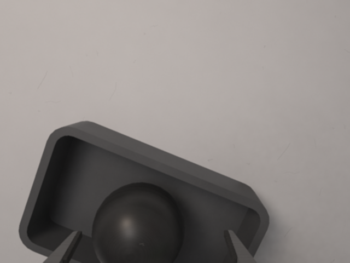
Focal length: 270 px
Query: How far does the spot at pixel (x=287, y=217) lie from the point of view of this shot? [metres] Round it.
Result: Approximately 0.23 metres.
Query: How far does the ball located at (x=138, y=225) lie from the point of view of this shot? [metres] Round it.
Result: Approximately 0.17 metres.
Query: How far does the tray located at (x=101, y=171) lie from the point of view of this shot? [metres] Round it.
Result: Approximately 0.23 metres.
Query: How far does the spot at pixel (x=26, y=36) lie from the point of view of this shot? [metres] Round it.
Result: Approximately 0.21 metres.
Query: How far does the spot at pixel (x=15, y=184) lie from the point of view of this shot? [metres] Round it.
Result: Approximately 0.23 metres.
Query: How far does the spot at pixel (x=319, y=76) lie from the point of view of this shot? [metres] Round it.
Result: Approximately 0.21 metres.
